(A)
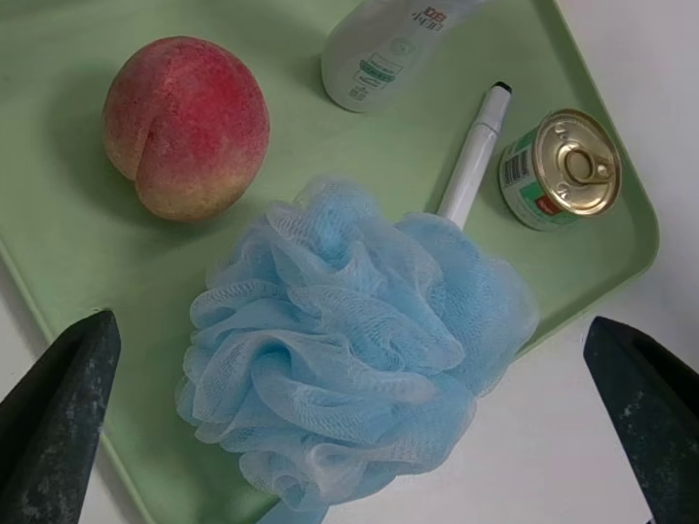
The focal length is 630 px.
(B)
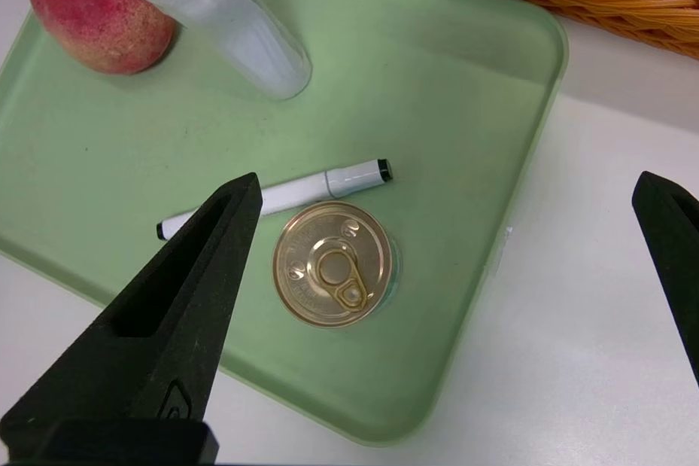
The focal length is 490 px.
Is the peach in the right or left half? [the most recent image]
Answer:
left
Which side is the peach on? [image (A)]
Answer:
left
